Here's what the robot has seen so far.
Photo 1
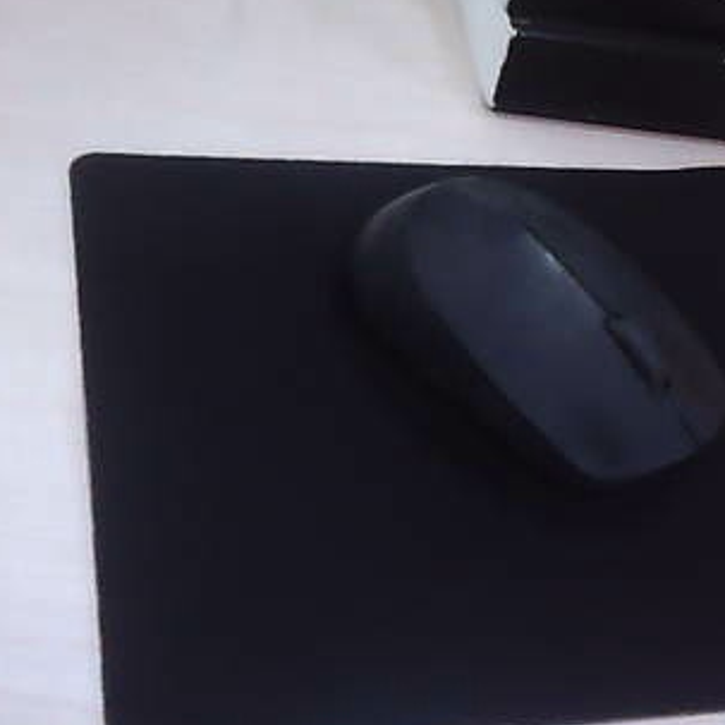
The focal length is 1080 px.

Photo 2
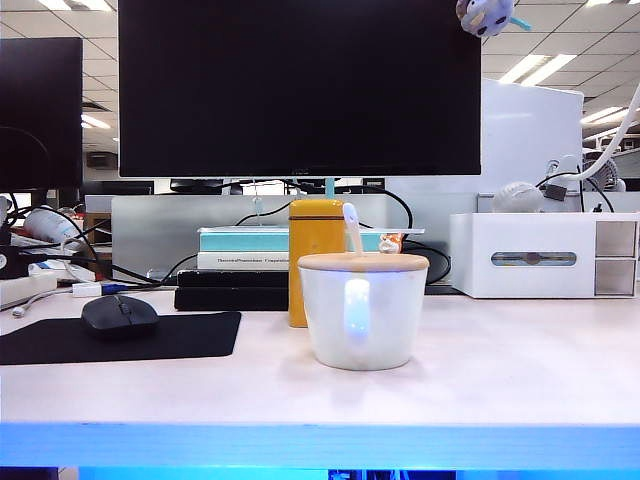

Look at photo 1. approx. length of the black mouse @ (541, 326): 9.3 centimetres
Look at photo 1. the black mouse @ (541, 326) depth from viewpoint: 23.8 centimetres
